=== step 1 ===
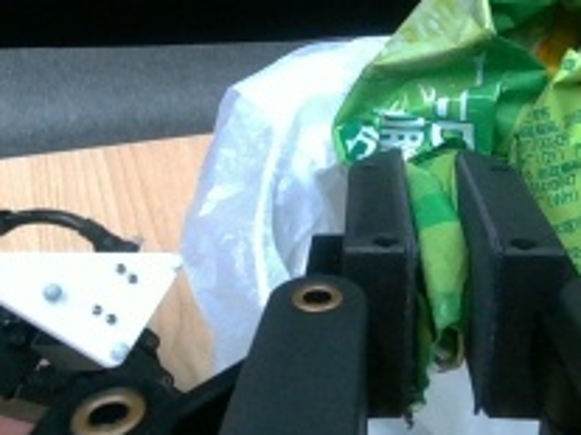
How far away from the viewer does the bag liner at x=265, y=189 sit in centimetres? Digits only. 17.5
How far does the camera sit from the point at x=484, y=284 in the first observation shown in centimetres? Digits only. 7.9
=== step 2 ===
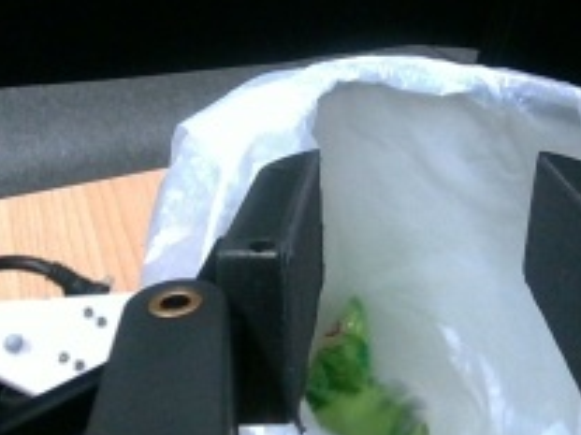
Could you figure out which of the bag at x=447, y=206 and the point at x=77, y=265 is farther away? point at x=77, y=265
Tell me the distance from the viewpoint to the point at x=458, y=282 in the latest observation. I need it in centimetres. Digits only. 32.0
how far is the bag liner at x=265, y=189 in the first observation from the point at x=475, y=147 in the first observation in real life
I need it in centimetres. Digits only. 7.3
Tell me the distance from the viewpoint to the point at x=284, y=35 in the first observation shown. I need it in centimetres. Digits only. 141.8
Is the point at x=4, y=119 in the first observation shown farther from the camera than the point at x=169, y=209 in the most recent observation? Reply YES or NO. YES
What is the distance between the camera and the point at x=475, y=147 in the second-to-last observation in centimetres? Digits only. 11.7
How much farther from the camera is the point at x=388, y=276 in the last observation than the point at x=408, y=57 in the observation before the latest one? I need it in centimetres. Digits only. 20.7
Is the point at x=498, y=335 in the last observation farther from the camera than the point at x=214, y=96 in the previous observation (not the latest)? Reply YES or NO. NO
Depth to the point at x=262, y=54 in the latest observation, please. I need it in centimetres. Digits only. 141.9
